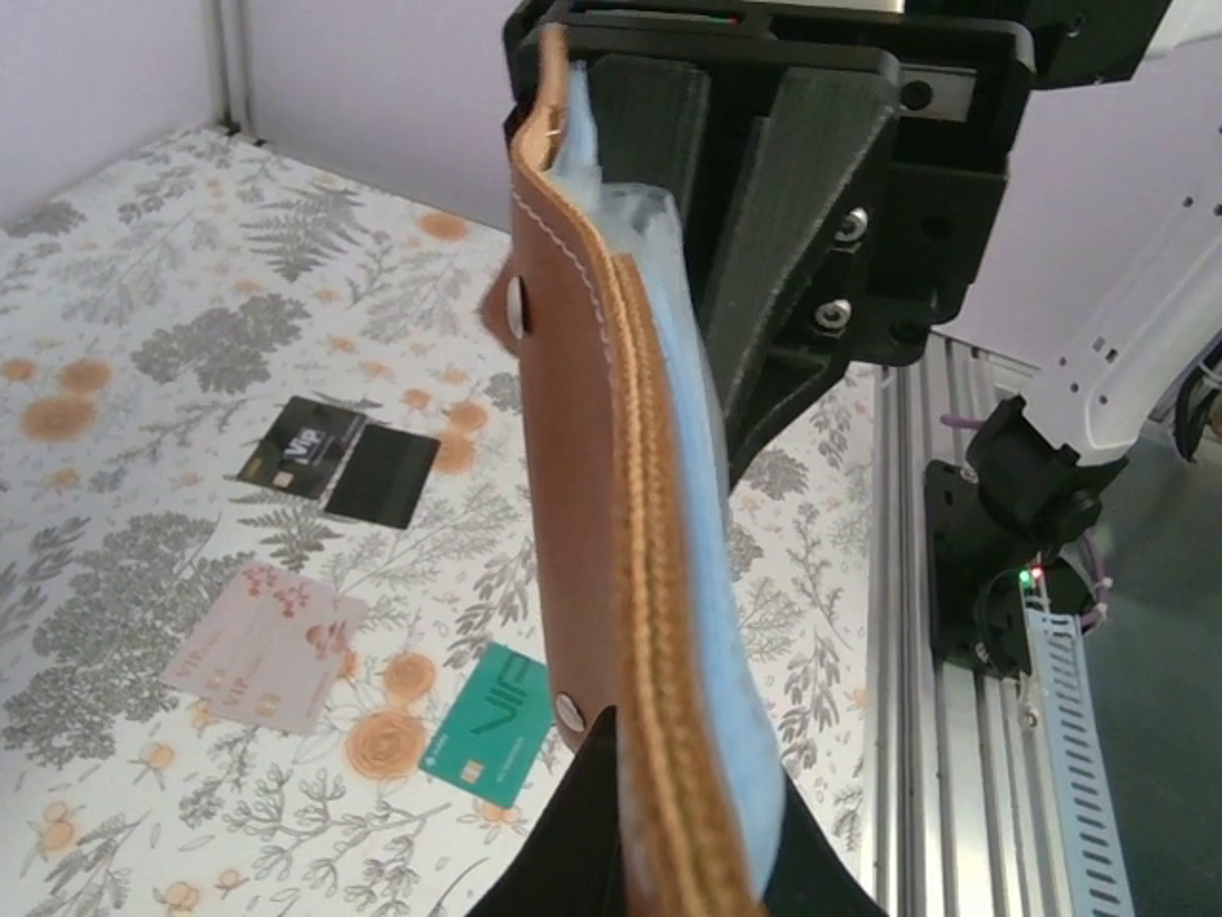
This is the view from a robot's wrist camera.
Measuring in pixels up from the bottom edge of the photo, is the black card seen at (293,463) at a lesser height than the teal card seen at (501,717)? No
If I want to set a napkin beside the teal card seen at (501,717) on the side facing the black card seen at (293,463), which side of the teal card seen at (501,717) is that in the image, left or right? Left
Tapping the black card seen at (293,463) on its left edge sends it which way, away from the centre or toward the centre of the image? Toward the centre
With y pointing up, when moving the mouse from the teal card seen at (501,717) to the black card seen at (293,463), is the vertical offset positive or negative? Positive
